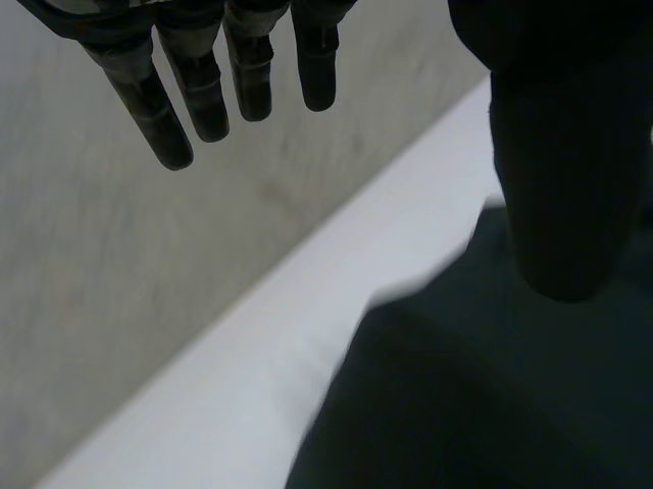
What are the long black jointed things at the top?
They are the fingers of a robotic hand.
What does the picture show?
A black robotic hand hangs over a large dark, blurry item on a white surface, with a plain grey area beside it.
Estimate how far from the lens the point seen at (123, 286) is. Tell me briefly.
Close to 58.3cm.
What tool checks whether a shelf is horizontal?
A spirit level
